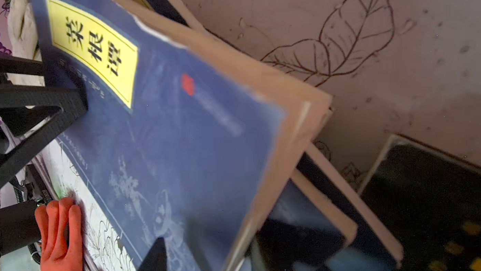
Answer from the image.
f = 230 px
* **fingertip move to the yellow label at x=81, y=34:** 6.8 cm left, 6.8 cm up, 7.5 cm forward
